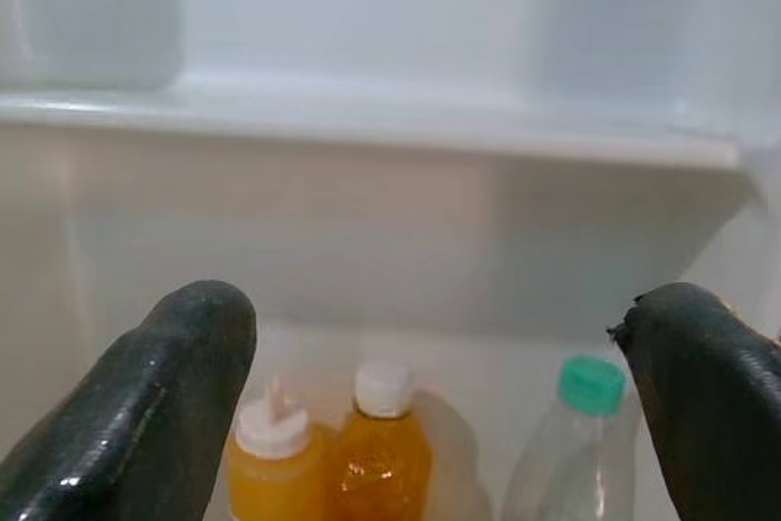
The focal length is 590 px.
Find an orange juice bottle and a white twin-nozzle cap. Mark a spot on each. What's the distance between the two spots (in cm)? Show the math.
Orange juice bottle: at (381, 460), depth: about 29.4 cm
White twin-nozzle cap: at (271, 431), depth: about 28.9 cm
Offset in the image plane: about 5.6 cm
Depth offset = 29.4 - 28.9 = 0.5 cm
Distance = sqrt(offset in the image plane^2 + depth offset^2) = sqrt(5.6^2 + 0.5^2) = 5.6 cm
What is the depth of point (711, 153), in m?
0.199
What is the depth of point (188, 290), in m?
0.094
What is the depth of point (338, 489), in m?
0.302
